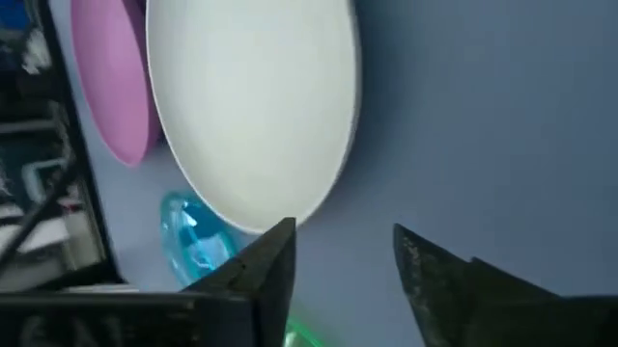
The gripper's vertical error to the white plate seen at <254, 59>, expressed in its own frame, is 5.6 centimeters up.
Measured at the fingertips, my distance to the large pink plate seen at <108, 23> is 36.0 centimeters.
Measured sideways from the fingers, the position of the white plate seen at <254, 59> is 4.7 centimeters to the left.
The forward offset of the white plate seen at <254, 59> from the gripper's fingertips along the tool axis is 11.9 centimeters.
